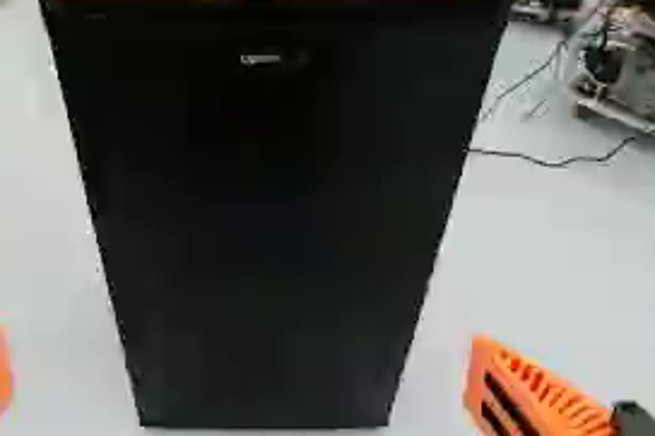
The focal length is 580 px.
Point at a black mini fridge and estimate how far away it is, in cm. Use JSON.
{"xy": [273, 63], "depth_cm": 59.5}
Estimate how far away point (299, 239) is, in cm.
75.7
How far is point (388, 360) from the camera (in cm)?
92.8
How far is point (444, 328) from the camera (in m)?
1.239
